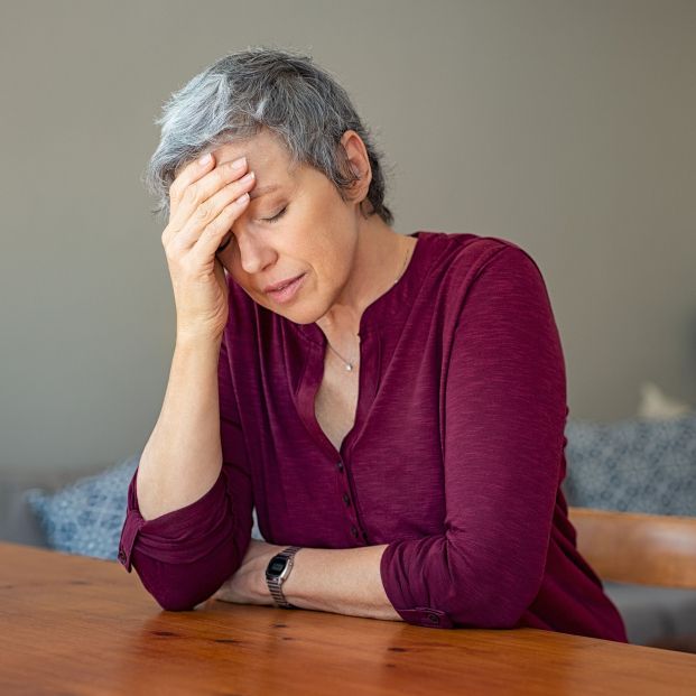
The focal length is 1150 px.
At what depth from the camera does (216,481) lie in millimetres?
1459

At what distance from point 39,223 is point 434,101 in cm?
151

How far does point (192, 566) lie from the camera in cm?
138

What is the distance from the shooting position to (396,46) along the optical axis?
371 centimetres

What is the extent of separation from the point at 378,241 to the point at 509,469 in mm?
420

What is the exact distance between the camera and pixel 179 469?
1.42 m

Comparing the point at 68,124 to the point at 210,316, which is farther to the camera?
the point at 68,124

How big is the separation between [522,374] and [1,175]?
190 centimetres

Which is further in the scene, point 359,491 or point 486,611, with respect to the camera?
point 359,491

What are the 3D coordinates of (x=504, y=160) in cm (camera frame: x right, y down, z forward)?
(56, -67, 411)

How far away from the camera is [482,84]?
4.02 meters

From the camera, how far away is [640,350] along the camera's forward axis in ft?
14.9

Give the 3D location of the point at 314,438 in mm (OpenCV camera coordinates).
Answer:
(-44, 119, 1512)

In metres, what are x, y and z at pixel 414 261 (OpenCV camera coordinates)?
(0.09, -0.12, 1.55)

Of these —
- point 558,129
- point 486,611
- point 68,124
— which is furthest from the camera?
point 558,129

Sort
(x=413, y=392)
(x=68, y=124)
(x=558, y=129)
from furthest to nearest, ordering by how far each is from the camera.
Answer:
(x=558, y=129), (x=68, y=124), (x=413, y=392)

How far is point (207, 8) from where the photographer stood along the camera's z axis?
3219 mm

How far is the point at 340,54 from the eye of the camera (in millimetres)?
3557

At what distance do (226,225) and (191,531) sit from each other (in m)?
0.38

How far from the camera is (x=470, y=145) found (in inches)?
157

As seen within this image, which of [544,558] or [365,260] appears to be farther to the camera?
[365,260]

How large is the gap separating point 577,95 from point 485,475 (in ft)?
10.9

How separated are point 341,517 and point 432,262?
36cm
